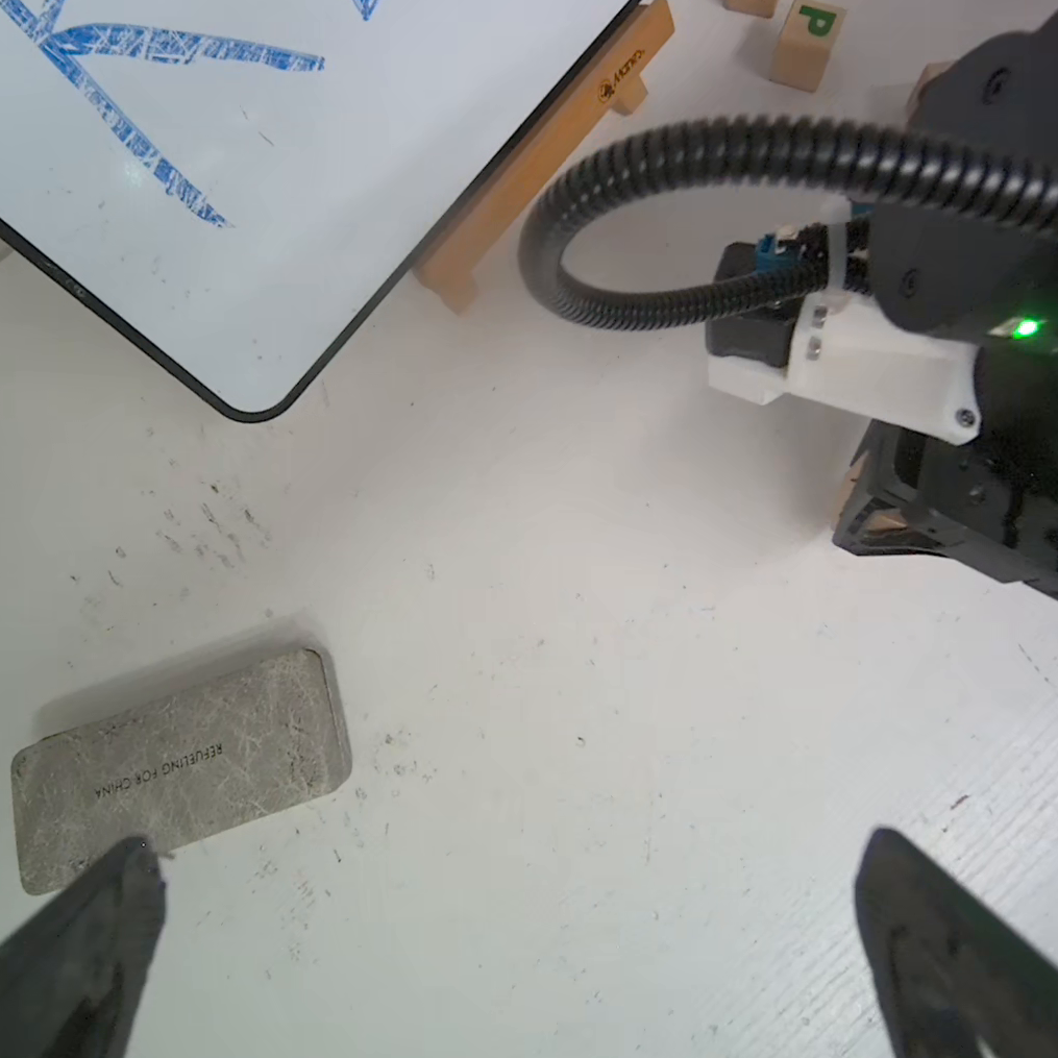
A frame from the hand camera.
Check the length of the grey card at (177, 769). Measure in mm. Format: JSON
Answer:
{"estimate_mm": 168}
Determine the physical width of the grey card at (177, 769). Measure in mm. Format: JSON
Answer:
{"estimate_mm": 67}
